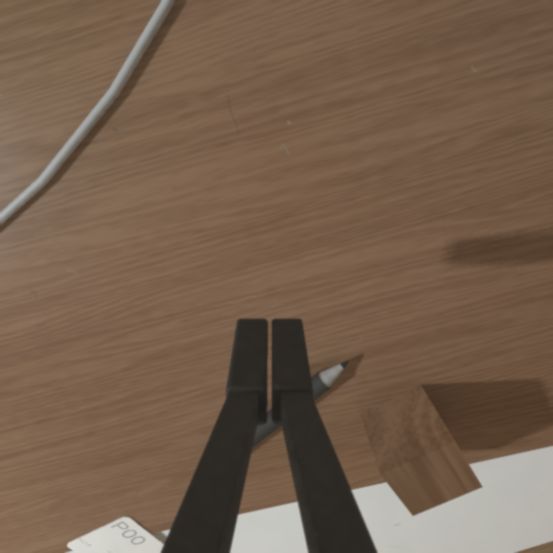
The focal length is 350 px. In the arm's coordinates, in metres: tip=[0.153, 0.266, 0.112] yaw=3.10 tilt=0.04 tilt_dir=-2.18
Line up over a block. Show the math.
Block: pixel (417, 452)
Where the gripper would land: (267, 269)
Error right in the picture ≈ 0.070 m
Error up in the picture ≈ -0.078 m
Picture right, in the arm's axes = (cos(yaw), sin(yaw)) = (cos(3.10), sin(3.10)) = (-0.999, 0.042)
Picture up, in the arm's axes = (-sin(yaw), cos(yaw)) = (-0.042, -0.999)
Move = error right × picture right + error up × picture up = 0.070 × (-0.999, 0.042) + (-0.078) × (-0.042, -0.999) = (-0.067, 0.081) m
New position = tip + move = (0.153, 0.266) + (-0.067, 0.081) = (0.086, 0.347) m
Length of the move = √((-0.067)² + 0.081²) = 0.105 m
Lined up to begin with (within 0.02 m)? 0.105 ≥ 0.02, so no
